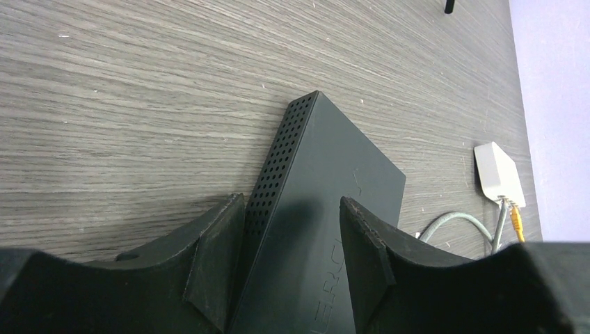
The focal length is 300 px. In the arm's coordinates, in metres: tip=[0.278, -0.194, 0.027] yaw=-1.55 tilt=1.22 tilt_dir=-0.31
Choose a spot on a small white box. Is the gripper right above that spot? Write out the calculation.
Small white box: pixel (497, 166)
Going straight down, the gripper lands at: (289, 204)
Error right in the picture ≈ 0.329 m
Error up in the picture ≈ 0.068 m
Picture right, in the arm's axes = (cos(yaw), sin(yaw)) = (cos(-1.55), sin(-1.55)) = (0.021, -1.000)
Picture up, in the arm's axes = (-sin(yaw), cos(yaw)) = (1.000, 0.021)
Move = error right · picture right + error up · picture up = 0.329 · (0.021, -1.000) + 0.068 · (1.000, 0.021) = (0.075, -0.328) m
Goal = tip + move = (0.278, -0.194) + (0.075, -0.328) = (0.353, -0.522) m
Distance to move = √(0.075² + (-0.328)²) = 0.336 m
Lined up (within 0.02 m)? 0.336 ≥ 0.02, so no
